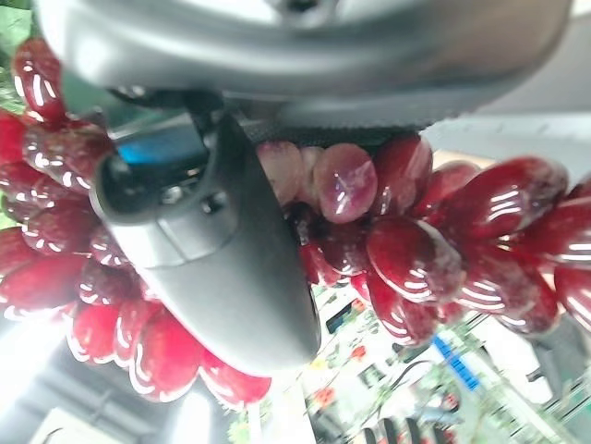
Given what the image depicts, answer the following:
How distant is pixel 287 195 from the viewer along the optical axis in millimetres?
88

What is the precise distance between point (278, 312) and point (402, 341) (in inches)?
1.88

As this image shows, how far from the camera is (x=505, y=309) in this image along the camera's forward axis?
0.260ft

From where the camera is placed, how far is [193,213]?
0.05 metres

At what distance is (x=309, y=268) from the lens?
104 millimetres

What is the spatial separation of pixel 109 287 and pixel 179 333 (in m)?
0.04

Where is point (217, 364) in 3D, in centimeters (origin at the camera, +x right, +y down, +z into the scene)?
(-2.4, 4.4, 8.8)

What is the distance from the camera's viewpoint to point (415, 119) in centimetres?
6.8

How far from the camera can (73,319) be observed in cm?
10.9

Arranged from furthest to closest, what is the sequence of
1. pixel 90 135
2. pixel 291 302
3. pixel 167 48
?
1. pixel 90 135
2. pixel 291 302
3. pixel 167 48

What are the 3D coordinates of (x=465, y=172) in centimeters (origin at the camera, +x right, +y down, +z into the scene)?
(6.1, -2.0, 9.9)

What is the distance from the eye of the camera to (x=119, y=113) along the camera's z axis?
52 mm

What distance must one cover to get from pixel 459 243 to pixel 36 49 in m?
0.15

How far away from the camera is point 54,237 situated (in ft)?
0.31

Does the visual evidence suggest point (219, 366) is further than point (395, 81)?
Yes

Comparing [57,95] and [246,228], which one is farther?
[57,95]

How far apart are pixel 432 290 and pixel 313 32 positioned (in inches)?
2.55

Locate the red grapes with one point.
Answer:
(406, 250)
